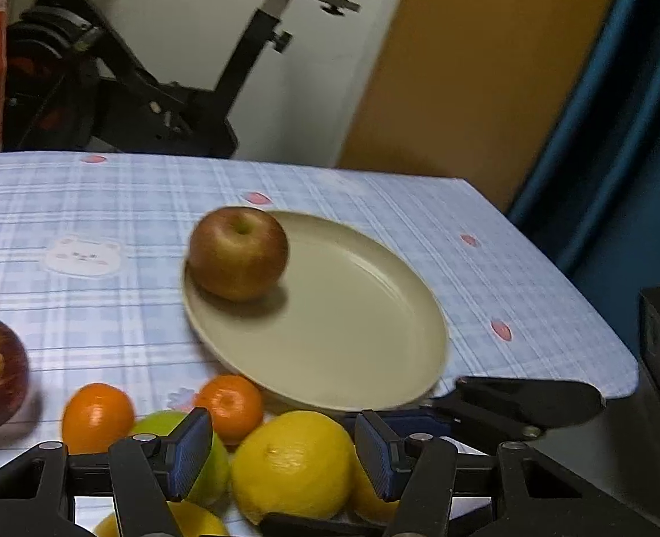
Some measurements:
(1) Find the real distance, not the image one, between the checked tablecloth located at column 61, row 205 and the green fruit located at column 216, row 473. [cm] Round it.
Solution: The distance is about 28 centimeters.
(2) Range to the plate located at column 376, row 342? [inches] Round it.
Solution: It's about 12 inches away.
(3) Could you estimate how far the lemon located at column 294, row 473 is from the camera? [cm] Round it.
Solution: I'd estimate 16 centimeters.
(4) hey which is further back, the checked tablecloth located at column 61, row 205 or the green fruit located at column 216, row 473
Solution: The checked tablecloth, I'd say.
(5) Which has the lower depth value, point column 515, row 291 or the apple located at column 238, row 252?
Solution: Should be the apple located at column 238, row 252.
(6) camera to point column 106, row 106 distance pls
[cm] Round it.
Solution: Approximately 96 centimeters.
